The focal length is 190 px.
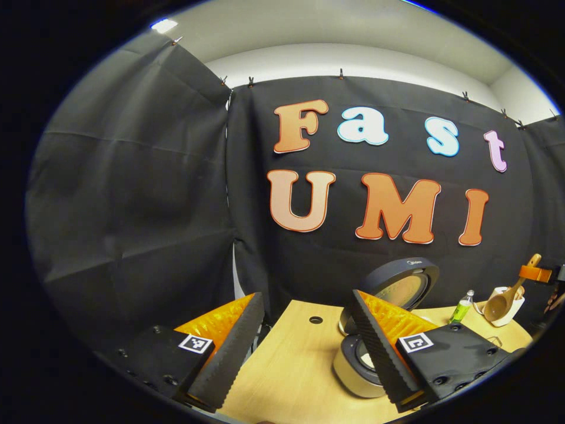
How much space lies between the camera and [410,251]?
66.5cm

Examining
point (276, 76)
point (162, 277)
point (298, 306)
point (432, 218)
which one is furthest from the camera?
point (276, 76)

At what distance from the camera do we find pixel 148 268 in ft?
1.601

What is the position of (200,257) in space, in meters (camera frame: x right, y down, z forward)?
(-0.364, 0.219, 0.748)

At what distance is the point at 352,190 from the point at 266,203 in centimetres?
43.3

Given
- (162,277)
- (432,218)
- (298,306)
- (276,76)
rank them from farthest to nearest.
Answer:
(276,76) > (298,306) > (432,218) > (162,277)

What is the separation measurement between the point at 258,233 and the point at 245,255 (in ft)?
0.545

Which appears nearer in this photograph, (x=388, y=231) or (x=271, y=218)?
(x=388, y=231)

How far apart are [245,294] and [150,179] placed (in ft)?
2.881

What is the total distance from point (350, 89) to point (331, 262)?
0.998m

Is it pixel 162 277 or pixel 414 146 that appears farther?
pixel 414 146

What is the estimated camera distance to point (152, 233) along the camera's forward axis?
20.87 inches

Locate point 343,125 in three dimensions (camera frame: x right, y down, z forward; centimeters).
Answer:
(26.8, -45.4, 74.8)

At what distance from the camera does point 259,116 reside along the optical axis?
89.5 cm

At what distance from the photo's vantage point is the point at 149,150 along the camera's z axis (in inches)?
19.77

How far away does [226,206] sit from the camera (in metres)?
0.974

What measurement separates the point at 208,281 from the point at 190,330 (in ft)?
2.678

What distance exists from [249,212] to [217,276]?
415 millimetres

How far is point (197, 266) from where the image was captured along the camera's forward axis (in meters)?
0.727

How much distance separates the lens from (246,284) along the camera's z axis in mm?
1029

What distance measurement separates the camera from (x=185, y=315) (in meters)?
0.604

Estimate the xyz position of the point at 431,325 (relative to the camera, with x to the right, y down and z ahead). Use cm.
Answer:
(8.2, 7.5, 6.2)
